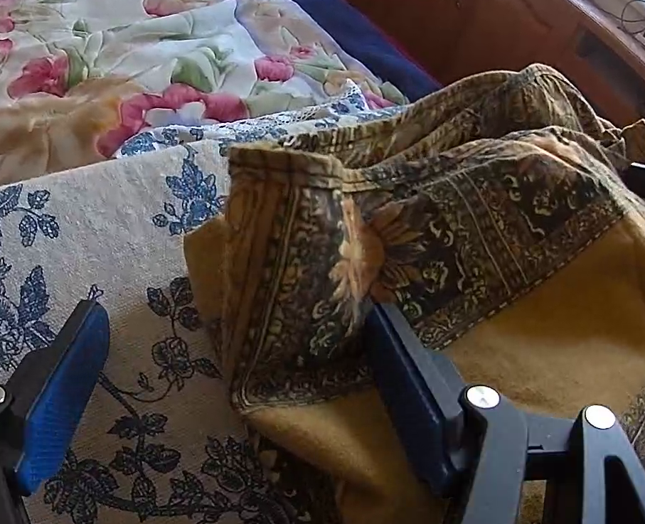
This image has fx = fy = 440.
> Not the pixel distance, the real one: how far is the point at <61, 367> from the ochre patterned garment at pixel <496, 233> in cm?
12.8 cm
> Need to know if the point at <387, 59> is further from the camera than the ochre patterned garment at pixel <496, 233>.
Yes
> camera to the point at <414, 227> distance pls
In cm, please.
13.0 cm
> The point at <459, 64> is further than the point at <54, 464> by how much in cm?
112.6 cm
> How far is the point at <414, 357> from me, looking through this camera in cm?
9.4 cm
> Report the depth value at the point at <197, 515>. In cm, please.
9.6 cm
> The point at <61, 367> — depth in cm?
7.9 cm
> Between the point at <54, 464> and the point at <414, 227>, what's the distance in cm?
11.2 cm
